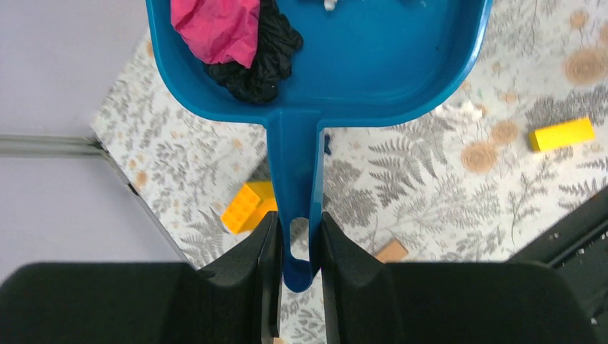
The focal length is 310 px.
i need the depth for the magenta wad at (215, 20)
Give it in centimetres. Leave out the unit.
11
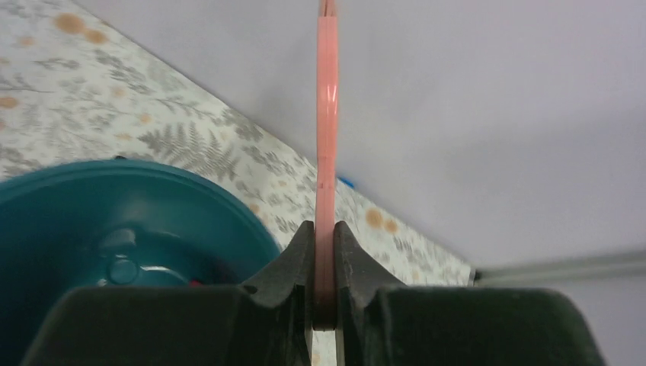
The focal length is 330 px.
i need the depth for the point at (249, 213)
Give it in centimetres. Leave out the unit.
27
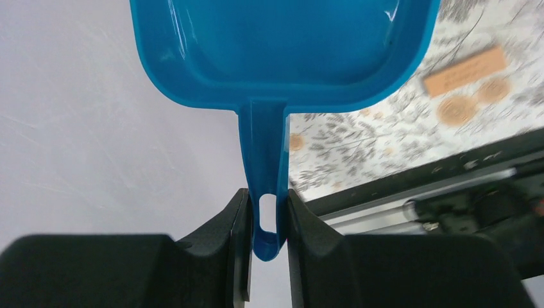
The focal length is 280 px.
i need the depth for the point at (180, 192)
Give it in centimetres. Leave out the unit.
36
